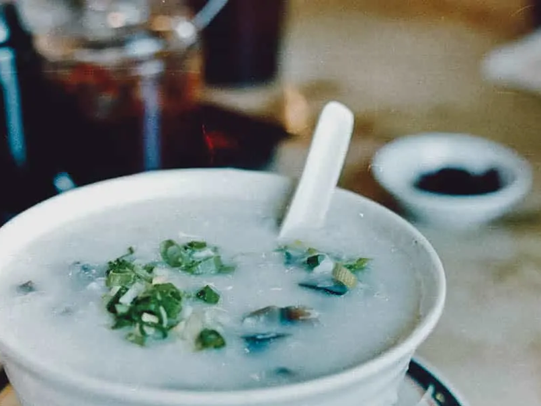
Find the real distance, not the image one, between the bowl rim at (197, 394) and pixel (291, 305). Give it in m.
Best guess: 0.085 metres.

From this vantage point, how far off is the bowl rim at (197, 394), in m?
Maybe 0.390 metres.

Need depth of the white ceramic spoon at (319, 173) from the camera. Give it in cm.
52.4 centimetres or so.

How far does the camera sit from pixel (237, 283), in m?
0.475 metres or so.

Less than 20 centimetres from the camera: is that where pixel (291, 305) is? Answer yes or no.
No

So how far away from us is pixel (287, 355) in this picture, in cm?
I'd say 43.5 centimetres.

